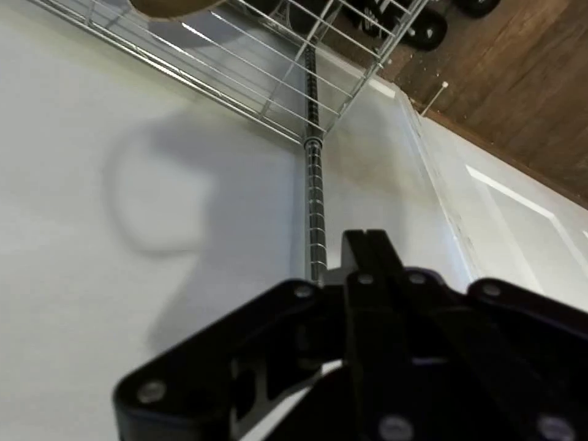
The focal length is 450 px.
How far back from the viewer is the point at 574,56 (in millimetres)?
1176

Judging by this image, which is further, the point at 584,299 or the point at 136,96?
the point at 584,299

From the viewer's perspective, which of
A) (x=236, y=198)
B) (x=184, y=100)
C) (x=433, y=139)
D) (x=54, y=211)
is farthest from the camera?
(x=433, y=139)

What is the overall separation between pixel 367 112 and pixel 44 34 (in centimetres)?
62.7

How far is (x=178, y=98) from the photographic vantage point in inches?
23.60

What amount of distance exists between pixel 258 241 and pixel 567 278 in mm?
737

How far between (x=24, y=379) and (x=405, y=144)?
2.707 feet

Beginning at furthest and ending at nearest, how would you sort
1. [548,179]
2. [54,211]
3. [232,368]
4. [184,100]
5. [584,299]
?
[548,179], [584,299], [184,100], [54,211], [232,368]

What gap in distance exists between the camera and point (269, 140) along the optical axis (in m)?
0.652

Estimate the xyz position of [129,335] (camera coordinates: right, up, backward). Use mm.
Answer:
(-122, -85, -330)

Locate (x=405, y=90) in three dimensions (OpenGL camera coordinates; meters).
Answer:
(0.304, 0.353, -1.230)

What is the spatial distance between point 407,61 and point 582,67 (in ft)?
1.522

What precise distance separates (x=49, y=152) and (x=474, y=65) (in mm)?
1099

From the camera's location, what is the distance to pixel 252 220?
503mm

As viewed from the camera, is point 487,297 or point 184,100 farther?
point 184,100

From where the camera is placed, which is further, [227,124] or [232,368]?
[227,124]

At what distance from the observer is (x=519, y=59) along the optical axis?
1181 mm

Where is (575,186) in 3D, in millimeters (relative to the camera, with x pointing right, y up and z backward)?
(890, 108, -1437)

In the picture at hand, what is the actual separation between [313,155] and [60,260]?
35.2 cm

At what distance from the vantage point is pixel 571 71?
47.25 inches

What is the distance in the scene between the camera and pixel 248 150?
60.1cm

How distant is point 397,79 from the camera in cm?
120.7

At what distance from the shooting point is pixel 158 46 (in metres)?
0.662
